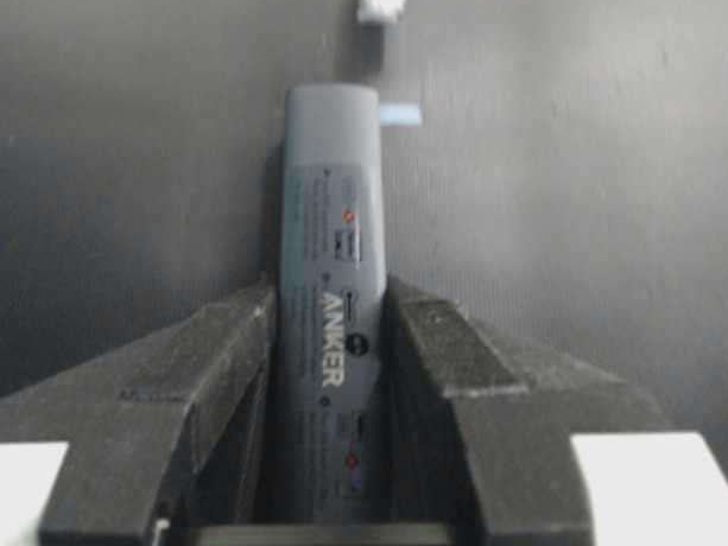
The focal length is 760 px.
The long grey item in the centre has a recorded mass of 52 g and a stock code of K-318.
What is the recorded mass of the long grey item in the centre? 52 g
Compute the norm of the vector from pixel (720, 327) to pixel (108, 194). Answer in inches. approx. 4.9 inches
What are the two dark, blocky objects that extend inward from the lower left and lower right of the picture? They are the jaws of a gripper.
Compute the depth of pixel (660, 316) in camera coordinates. Answer in inches. approx. 6.0 inches
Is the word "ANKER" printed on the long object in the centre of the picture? Yes, it is.
Checking: how far is pixel (132, 294) from my camera right now? Answer in inches. approx. 5.6 inches
Compute the depth of the finely textured black mat at pixel (599, 198) in camera coordinates. Answer in inches. approx. 6.2 inches
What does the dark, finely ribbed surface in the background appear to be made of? Rubber or plastic
